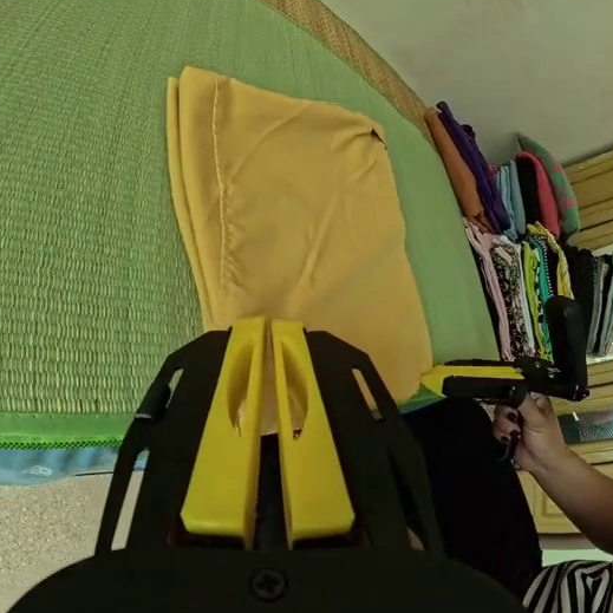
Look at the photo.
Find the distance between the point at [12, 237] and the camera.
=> Roughly 18.9cm from the viewpoint.
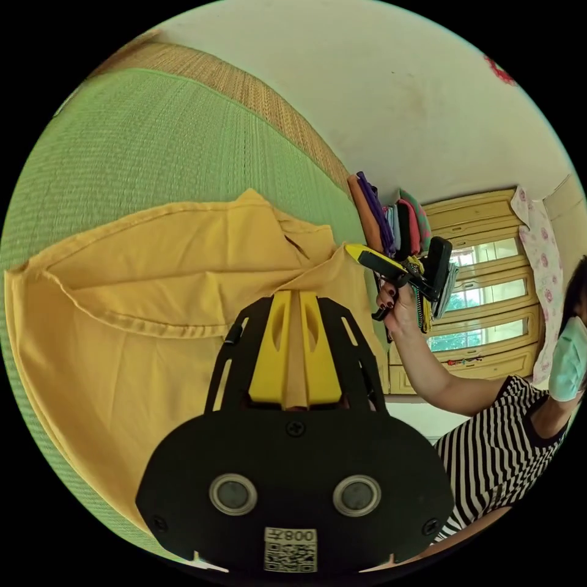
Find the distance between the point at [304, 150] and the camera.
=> Roughly 48.3cm from the viewpoint.
